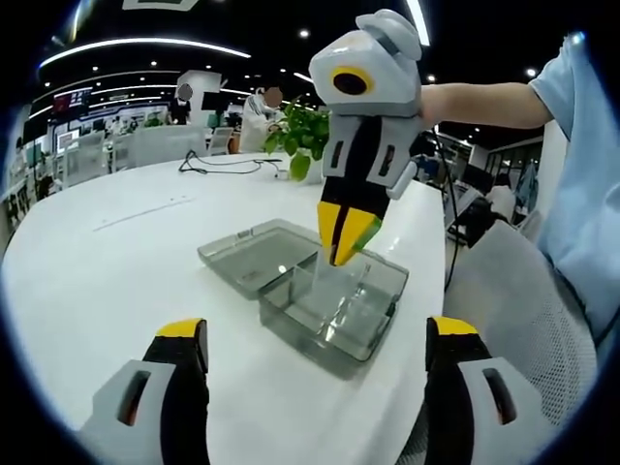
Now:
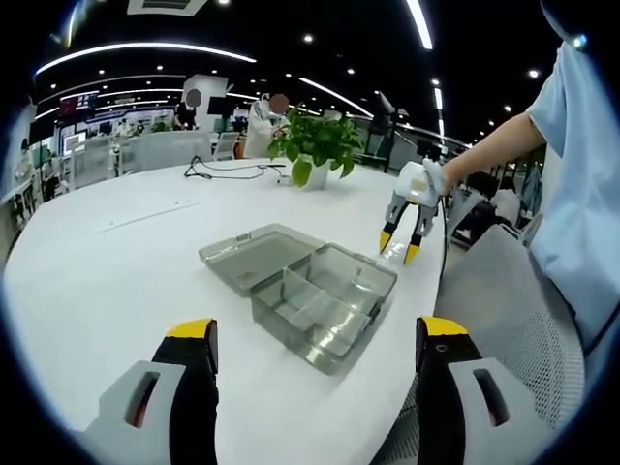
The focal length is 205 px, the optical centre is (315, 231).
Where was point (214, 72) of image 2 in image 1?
[208, 67]
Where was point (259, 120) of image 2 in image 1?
[253, 115]
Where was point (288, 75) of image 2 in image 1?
[282, 70]
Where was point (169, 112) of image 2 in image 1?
[162, 109]
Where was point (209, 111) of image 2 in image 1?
[203, 107]
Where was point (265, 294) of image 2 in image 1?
[274, 295]
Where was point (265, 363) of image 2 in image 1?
[278, 371]
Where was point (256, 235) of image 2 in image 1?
[258, 232]
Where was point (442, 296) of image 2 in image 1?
[449, 294]
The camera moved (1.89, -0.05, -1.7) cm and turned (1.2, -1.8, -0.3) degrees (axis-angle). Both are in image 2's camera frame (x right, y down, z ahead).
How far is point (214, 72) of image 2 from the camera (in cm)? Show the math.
Match in image 1: (208, 67)
Lens distortion: too large to triangulate
Depth by eye ≈ 357.4 cm
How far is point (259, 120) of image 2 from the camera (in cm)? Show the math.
Match in image 1: (253, 115)
Lens distortion: too large to triangulate
Depth by eye ≈ 149.4 cm
